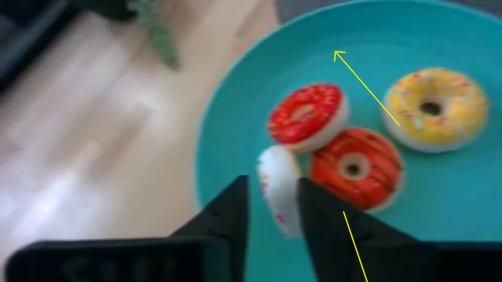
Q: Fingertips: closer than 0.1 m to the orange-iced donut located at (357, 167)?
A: yes
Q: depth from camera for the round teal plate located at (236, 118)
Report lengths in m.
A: 0.175 m
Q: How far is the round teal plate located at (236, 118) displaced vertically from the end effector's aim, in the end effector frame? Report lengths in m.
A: up by 0.012 m
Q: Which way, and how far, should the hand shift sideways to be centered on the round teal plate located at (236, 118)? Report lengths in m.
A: left by 0.022 m
